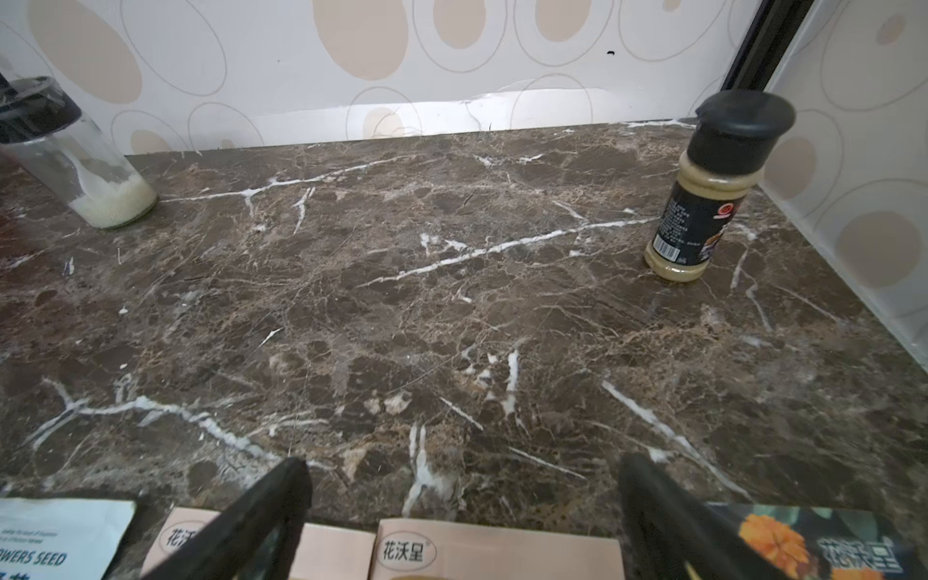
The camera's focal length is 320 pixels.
Measured left/right from the fingertips, the black-capped spice bottle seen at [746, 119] sits 5in to the right.
The approach depth from the fingertips to the black-capped spice bottle is about 5in.
To face the black-capped spice bottle head-on, the arm should shift in its camera frame up.
